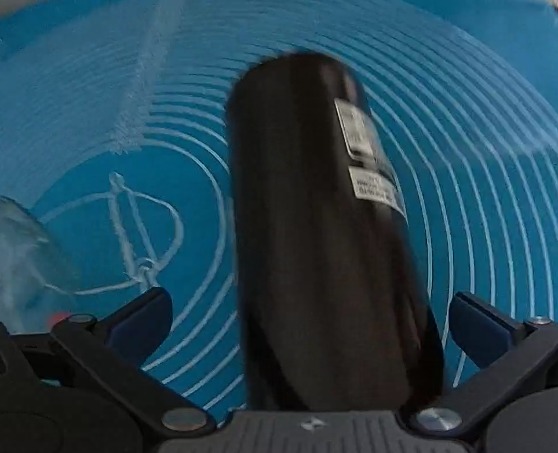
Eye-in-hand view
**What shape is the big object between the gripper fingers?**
It's roughly a cylinder with a rounded top edge.

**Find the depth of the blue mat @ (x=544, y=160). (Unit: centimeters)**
20.2 cm.

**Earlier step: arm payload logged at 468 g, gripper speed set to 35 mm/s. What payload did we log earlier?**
468 g

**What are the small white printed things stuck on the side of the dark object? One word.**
Labels

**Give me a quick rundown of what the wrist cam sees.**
A tall dark cylinder with pale stickers is between the two gripper fingers. Behind it is a blue surface printed with thin pale curved lines, and something translucent is partly in view at the left edge. The image is a bit blurry.

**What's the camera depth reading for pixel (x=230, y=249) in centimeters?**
20.1 cm.

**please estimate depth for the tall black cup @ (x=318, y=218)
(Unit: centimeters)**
12.7 cm.

